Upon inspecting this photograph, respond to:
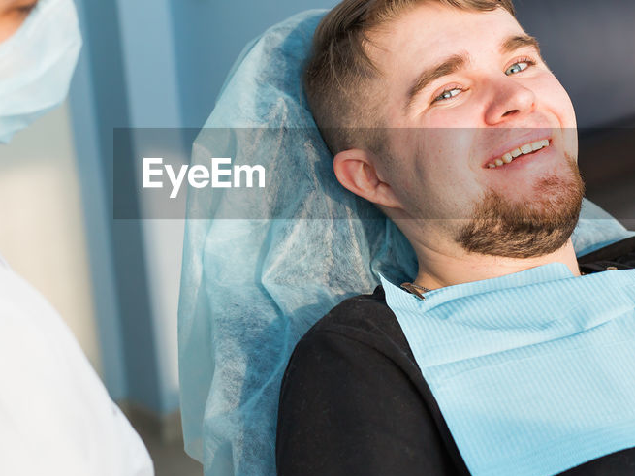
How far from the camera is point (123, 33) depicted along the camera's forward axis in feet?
8.71

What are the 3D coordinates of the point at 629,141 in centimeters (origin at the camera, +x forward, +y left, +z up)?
(309, -87, 27)

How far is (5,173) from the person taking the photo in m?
2.70

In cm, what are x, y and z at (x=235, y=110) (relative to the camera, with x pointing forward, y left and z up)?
(140, 11, 16)

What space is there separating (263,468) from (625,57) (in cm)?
236

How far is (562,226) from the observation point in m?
1.35

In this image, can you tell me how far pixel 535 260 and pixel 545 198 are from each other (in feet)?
0.28

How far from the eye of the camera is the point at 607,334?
1256 millimetres

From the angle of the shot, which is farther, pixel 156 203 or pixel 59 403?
pixel 156 203

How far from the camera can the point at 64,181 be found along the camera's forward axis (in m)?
2.82

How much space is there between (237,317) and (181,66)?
5.12 feet

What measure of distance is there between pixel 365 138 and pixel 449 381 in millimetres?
351

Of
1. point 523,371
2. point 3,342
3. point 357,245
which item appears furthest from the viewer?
point 357,245

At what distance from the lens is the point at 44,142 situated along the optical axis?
2755 mm

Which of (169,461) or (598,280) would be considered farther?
(169,461)

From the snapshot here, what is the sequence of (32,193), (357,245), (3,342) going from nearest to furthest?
1. (3,342)
2. (357,245)
3. (32,193)

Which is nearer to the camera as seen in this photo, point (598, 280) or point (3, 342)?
point (3, 342)

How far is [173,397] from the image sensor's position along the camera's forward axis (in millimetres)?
2915

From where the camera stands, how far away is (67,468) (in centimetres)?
79

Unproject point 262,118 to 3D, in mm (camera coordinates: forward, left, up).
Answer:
(1402, 71, 153)

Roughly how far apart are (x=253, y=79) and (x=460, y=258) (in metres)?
0.35

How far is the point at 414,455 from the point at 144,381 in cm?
193

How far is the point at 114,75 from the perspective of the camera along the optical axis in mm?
2709
